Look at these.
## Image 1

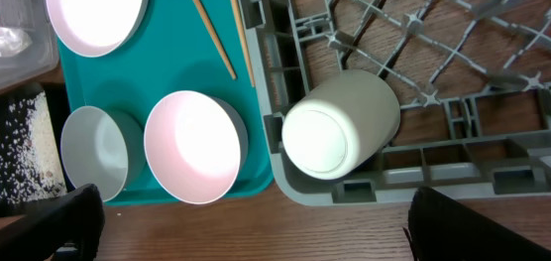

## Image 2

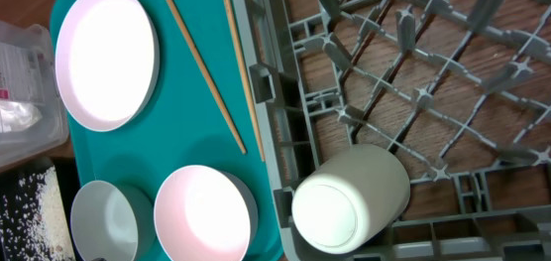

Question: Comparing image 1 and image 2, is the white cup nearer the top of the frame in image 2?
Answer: no

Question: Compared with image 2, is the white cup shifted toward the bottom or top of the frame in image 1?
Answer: top

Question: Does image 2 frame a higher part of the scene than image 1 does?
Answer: yes

